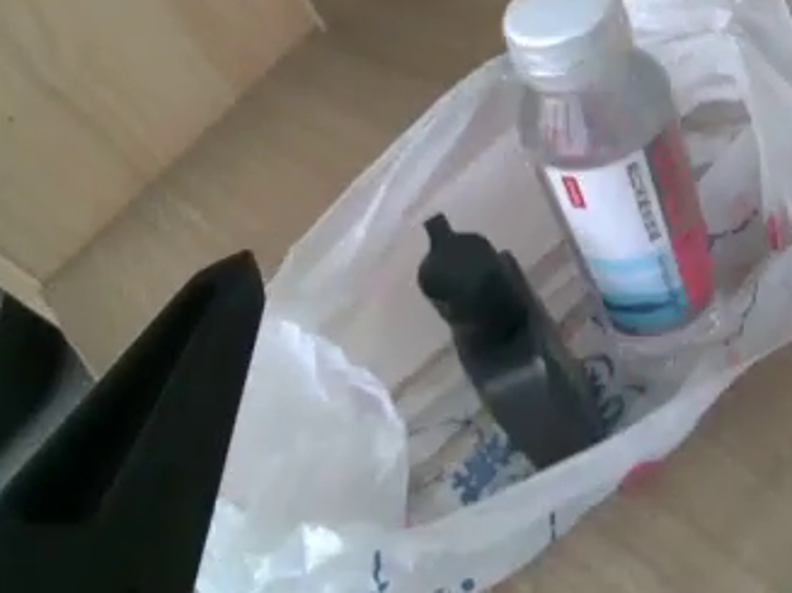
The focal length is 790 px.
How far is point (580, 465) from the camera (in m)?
0.337
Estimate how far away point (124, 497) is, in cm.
8.3
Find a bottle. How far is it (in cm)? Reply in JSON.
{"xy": [599, 134], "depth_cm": 28.9}
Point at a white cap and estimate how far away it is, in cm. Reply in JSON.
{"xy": [567, 22], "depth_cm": 27.2}
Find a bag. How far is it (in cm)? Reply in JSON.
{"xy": [320, 572], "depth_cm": 31.1}
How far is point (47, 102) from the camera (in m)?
0.592
